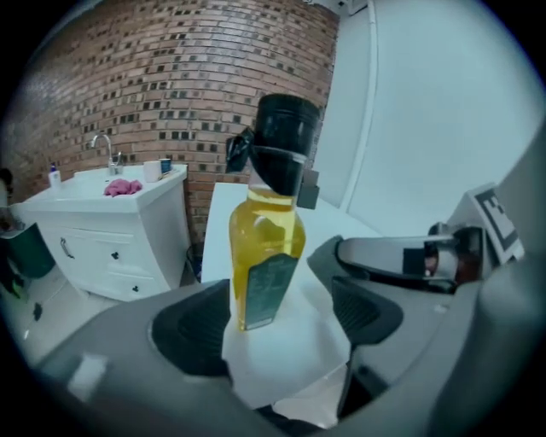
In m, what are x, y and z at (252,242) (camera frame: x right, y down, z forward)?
(-0.014, 0.014, 0.067)

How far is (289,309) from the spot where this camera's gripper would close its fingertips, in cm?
9.4

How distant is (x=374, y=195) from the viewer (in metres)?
0.480

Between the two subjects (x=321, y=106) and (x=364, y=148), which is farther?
(x=321, y=106)

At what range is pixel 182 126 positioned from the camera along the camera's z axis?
0.512 metres

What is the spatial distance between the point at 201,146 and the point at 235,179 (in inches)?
10.82

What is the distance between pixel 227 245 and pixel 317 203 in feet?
1.659

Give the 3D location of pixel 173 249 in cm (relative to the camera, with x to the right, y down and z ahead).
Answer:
(-53.8, 16.9, 54.1)

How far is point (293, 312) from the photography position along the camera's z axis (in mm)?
156

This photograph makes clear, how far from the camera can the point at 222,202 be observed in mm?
433

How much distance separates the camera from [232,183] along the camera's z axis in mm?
759

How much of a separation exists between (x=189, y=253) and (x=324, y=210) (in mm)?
891

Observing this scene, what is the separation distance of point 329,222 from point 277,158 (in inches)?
17.15

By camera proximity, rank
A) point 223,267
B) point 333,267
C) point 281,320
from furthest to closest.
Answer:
point 223,267
point 281,320
point 333,267

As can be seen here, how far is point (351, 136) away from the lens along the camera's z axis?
0.562 metres

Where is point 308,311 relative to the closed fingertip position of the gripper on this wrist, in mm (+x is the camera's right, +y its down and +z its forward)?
(36, 84, 50)

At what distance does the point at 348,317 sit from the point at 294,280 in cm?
15.5

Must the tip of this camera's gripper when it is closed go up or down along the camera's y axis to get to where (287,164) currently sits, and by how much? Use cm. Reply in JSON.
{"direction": "up", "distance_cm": 7.6}

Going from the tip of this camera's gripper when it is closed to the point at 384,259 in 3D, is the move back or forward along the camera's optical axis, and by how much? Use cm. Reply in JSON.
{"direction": "back", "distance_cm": 2.9}

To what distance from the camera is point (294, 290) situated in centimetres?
18.9

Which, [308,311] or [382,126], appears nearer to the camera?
[308,311]

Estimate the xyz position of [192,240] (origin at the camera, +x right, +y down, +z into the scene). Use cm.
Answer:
(-63.0, 17.3, 83.1)

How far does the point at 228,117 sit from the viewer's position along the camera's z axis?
0.574 meters

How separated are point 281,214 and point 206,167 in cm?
78.3

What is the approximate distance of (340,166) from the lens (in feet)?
2.113

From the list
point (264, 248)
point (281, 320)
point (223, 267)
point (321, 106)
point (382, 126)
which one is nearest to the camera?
point (264, 248)

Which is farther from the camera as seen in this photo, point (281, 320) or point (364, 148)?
point (364, 148)
